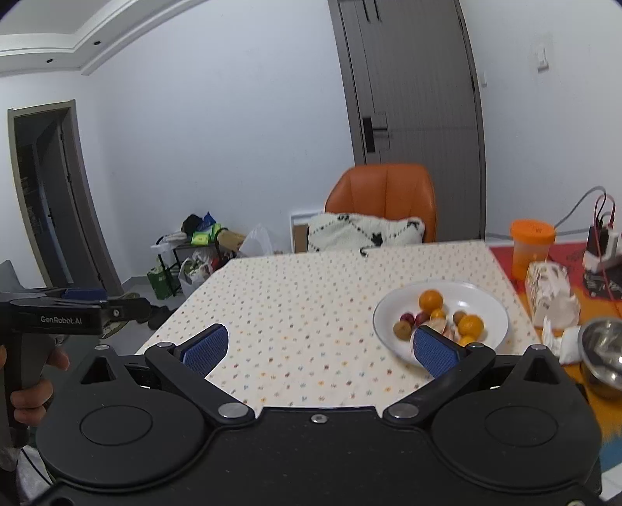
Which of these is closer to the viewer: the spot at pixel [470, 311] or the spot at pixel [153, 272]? The spot at pixel [470, 311].
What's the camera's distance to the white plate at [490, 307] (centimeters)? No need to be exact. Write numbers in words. Thirty-nine centimetres.
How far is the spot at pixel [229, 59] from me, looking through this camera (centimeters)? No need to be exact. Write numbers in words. One hundred sixty-four centimetres.
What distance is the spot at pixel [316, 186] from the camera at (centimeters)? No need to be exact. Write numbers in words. One hundred ninety-four centimetres.
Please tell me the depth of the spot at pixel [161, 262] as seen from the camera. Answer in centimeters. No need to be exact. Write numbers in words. Two hundred seventeen centimetres.
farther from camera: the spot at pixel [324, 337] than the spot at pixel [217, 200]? No.
